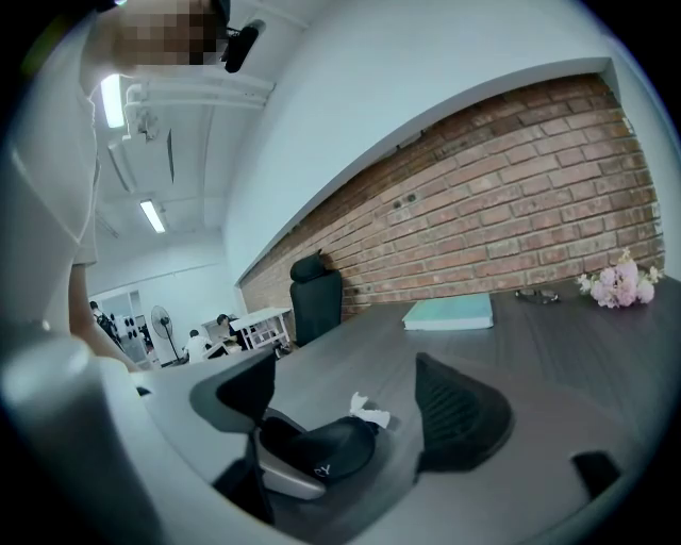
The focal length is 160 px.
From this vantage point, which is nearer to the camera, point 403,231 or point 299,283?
point 403,231

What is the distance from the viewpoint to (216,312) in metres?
3.152

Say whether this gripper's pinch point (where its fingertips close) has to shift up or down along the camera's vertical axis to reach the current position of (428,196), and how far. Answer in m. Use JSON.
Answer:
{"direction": "up", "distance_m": 0.357}

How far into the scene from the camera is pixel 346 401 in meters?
0.254

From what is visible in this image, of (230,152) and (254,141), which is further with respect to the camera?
(230,152)

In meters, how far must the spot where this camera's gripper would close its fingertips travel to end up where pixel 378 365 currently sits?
0.298

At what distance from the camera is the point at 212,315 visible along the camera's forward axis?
3.062m

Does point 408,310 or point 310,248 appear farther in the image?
point 310,248

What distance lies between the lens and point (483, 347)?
253 mm

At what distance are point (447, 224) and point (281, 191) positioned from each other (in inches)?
42.28

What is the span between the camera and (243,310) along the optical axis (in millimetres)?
3593

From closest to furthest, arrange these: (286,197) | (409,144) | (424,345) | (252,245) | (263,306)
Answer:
(424,345), (409,144), (286,197), (252,245), (263,306)

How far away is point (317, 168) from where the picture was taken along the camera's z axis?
0.753 metres

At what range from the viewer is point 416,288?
67.7 cm

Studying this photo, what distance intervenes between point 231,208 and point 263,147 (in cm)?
166.1

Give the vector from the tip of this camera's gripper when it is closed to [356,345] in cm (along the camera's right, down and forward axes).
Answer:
(4.8, 16.9, 35.8)

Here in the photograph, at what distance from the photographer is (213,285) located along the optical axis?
324.6 centimetres

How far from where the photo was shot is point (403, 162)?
58.3 cm

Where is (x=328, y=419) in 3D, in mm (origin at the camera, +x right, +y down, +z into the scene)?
(-27, 254, 219)

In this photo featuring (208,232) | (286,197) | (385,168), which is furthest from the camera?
(208,232)

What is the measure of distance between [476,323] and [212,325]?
423.4 cm

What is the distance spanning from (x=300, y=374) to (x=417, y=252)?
0.618 metres

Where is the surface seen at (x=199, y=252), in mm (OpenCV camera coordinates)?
(-3561, -499, 3161)

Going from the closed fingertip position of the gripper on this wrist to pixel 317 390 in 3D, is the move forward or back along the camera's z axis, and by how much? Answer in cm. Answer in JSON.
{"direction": "forward", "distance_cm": 20.1}

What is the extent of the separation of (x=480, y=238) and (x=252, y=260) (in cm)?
211.9

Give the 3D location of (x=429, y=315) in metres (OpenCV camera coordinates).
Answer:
(0.257, 0.128, 0.440)

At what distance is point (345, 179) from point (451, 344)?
793mm
